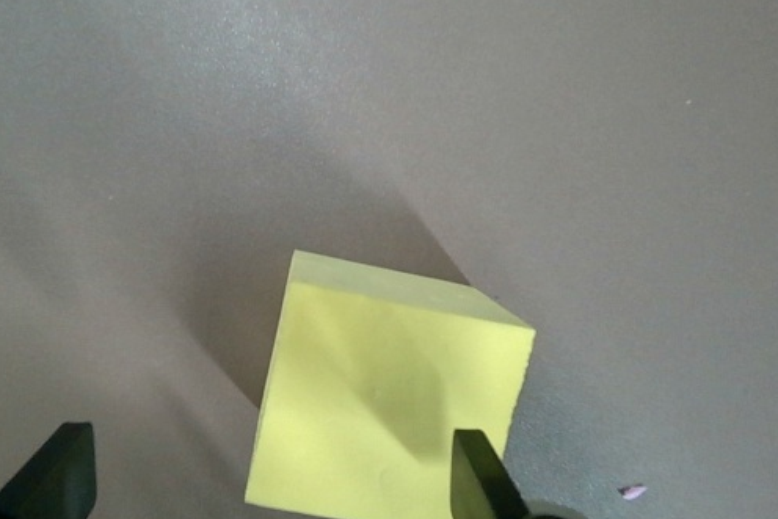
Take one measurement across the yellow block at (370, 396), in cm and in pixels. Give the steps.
Real span ≈ 6.3 cm
Endpoints: (269, 376), (509, 425)
Span in the image = √((509 - 269)² + (425 - 376)²) = 245 px
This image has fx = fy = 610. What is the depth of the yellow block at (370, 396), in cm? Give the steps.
Distance from the camera = focal length · real span / span in the image = 610 · 6.3 / 245 = 15.7 cm
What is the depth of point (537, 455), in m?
0.218
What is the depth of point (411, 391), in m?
0.154
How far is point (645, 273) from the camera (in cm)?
21.1
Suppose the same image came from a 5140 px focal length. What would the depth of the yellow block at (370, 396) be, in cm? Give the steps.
Distance from the camera = focal length · real span / span in the image = 5140 · 6.3 / 245 = 132.2 cm
